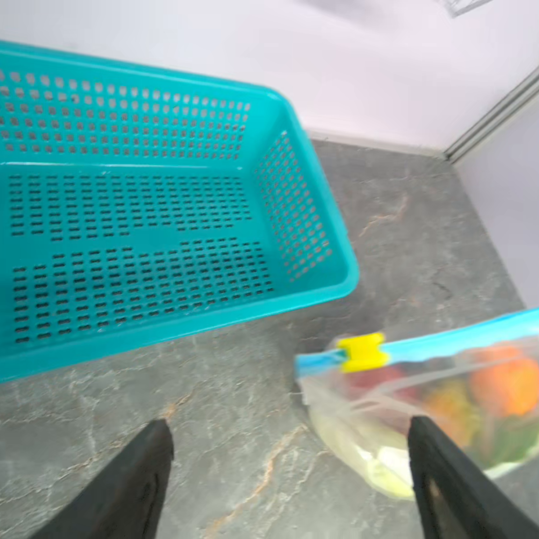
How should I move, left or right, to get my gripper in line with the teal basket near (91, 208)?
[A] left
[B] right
[A] left
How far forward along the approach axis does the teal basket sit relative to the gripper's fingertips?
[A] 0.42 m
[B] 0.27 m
[B] 0.27 m
